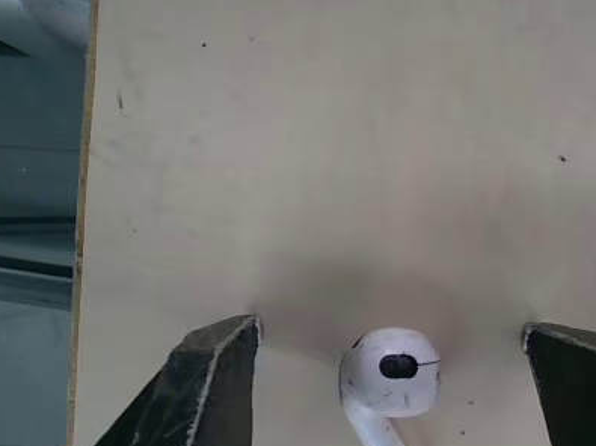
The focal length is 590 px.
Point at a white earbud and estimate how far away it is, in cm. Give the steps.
Position in the image: (391, 366)
Edges: (344, 409), (429, 409)
Apparent size = 429 - 344 = 85 px
True size: about 1.4 cm
Depth = focal length * true size / apparent size = 590 * 1.4 / 85 = 9.7 cm
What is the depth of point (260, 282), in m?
0.100
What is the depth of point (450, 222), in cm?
9.8
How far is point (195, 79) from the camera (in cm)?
9.3
